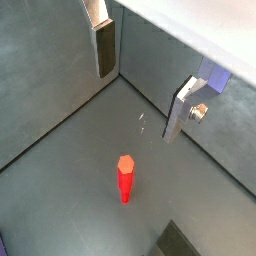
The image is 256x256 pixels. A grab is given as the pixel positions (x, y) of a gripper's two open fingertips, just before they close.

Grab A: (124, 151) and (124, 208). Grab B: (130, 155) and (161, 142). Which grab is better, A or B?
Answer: A

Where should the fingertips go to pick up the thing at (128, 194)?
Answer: [[111, 176], [140, 178]]

